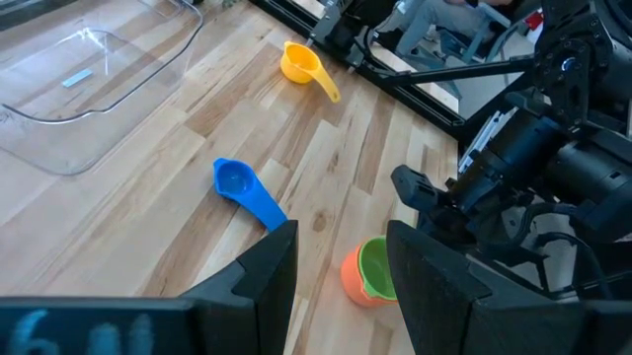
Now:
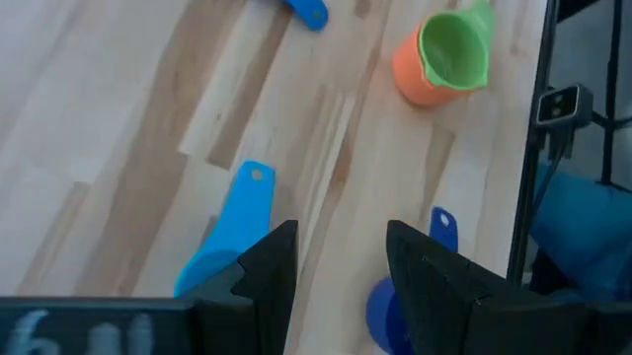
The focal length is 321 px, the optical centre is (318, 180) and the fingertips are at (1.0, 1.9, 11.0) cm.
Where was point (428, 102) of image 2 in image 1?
[368, 304]
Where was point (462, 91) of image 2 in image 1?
[390, 300]
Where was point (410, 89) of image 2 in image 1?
[353, 294]
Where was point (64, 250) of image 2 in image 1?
out of view
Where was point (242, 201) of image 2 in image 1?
out of view
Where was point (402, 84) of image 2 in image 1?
[348, 289]
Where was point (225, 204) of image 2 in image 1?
out of view
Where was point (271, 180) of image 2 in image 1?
out of view
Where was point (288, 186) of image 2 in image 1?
out of view
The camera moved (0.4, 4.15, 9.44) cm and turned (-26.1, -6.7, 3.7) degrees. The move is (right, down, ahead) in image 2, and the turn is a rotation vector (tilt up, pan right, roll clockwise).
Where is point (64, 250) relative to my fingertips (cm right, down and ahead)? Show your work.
Match in image 1: out of view, so can't triangulate
Depth by eye ≈ 22.7 cm
Right of the camera ≈ -18.2 cm
Down from the camera ≈ 5.1 cm
From the fingertips = (right, down, depth) - fingertips = (-18.2, 5.1, 22.7) - (1.0, 1.9, 11.0) = (-19.2, 3.2, 11.7) cm
Between the fingers? no
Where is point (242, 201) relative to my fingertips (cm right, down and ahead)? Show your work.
Match in image 1: out of view, so can't triangulate
Depth by eye ≈ 24.4 cm
Right of the camera = (x - centre x) * depth / focal length = (242 - 318) * 24.4 / 321 = -5.8 cm
Down from the camera = (y - centre y) * depth / focal length = (201 - 180) * 24.4 / 321 = 1.6 cm
From the fingertips = (right, down, depth) - fingertips = (-5.8, 1.6, 24.4) - (1.0, 1.9, 11.0) = (-6.8, -0.3, 13.4) cm
Between the fingers? no
